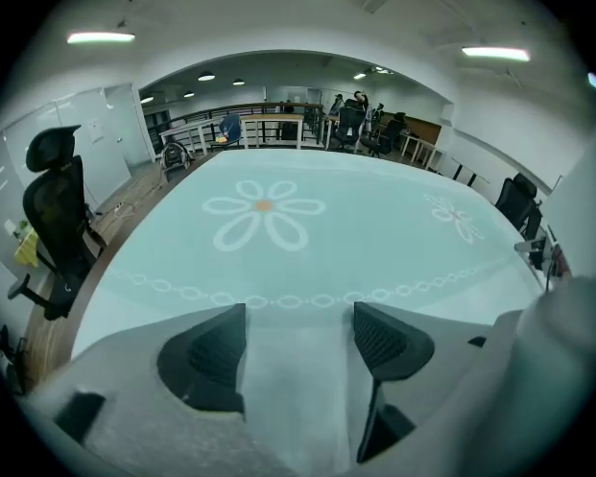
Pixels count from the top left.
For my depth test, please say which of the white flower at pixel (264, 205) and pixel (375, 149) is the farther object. Pixel (375, 149)
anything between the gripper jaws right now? No, nothing held
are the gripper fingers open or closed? Open
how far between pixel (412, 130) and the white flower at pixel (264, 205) 667 centimeters
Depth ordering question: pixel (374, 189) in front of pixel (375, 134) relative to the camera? Yes
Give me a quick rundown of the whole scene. A wide fisheye view of an office-like room, with a large table in front covered by a pale blue-green surface with a floral pattern. Black office chairs stand to the left and right, with more desks and chairs in the background. Ceiling lights are on, and the dark ribbed gripper fingers show at the bottom.
